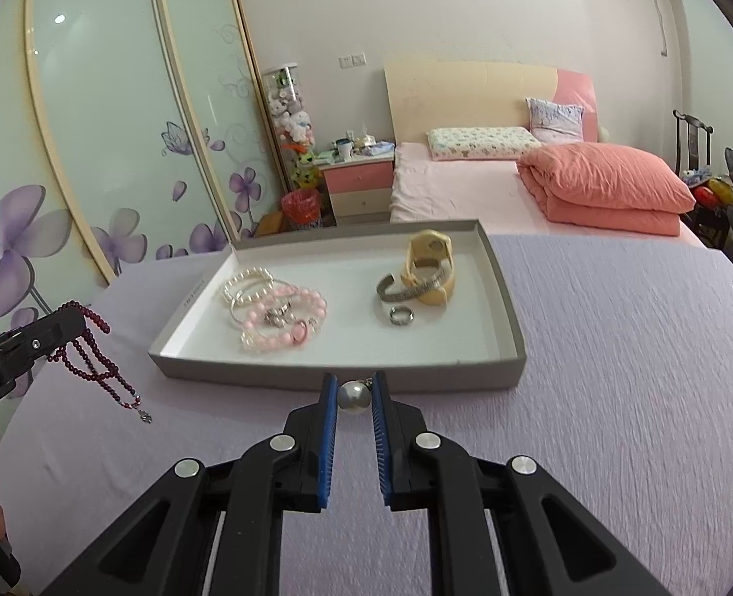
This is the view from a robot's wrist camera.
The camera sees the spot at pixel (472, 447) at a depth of 17.9 centimetres.
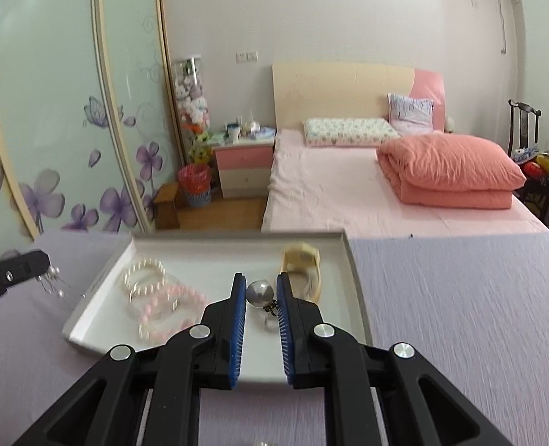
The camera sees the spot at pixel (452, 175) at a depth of 88.7 centimetres.
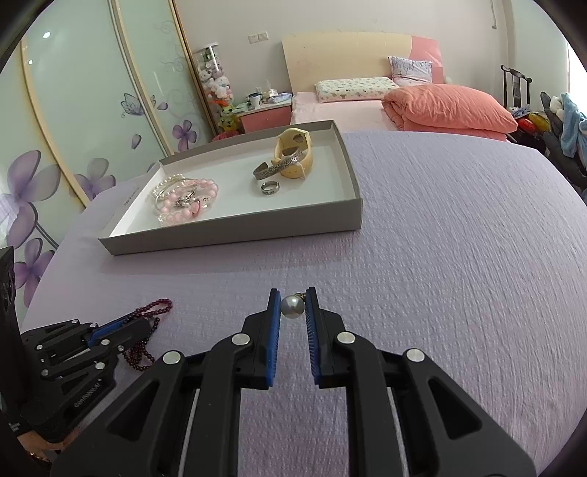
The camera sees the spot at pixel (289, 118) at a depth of 170.5 centimetres.
